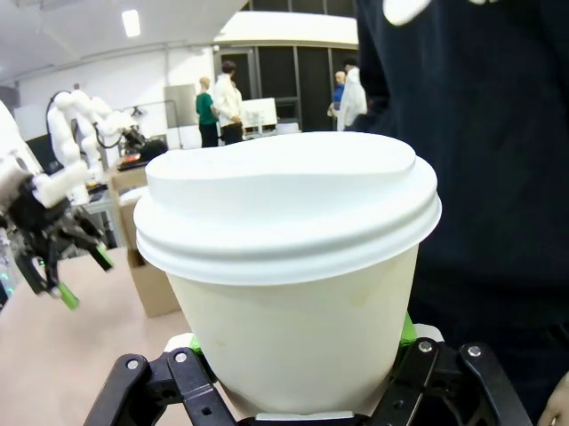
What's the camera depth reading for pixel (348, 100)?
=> 3.39 m
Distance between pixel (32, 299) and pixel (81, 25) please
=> 4.10 m
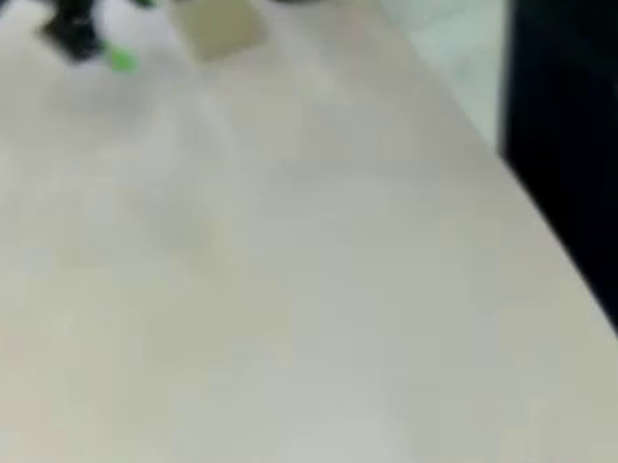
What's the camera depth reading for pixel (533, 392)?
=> 0.54 m
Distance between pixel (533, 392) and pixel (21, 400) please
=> 0.46 m
